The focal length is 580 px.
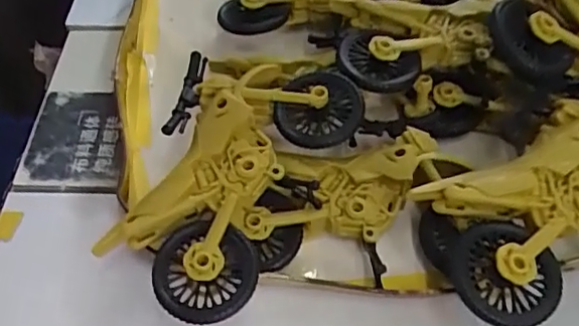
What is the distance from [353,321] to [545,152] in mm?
101

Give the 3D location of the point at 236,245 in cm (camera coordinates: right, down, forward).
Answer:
(-2.0, 3.1, 21.7)

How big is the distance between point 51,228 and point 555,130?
0.709ft

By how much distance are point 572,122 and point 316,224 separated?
0.11 m

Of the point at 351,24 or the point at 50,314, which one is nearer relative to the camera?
the point at 50,314

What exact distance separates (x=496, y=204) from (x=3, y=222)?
0.675ft

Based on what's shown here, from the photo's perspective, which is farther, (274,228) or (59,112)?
(59,112)

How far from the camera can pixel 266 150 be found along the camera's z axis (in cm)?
22.7

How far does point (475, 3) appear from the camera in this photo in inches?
11.23

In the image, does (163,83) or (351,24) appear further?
(163,83)

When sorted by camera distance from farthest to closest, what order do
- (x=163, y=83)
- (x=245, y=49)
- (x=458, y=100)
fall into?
(x=163, y=83) → (x=245, y=49) → (x=458, y=100)

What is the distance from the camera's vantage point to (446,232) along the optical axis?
23.0cm

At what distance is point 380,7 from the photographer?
27.2cm

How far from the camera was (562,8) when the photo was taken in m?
0.26

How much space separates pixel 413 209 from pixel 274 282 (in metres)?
0.07

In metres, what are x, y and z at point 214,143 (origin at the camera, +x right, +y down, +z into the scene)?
(-0.030, -0.008, 0.232)

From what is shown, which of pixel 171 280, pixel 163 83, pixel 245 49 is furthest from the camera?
pixel 163 83

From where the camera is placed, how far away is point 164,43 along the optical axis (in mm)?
336

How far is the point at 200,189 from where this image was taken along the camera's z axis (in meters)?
0.22

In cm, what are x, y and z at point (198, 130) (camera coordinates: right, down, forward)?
(-3.8, -1.4, 23.7)

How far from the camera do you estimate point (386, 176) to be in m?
0.24

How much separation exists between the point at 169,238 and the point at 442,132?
0.14m

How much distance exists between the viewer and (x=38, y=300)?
0.23 m
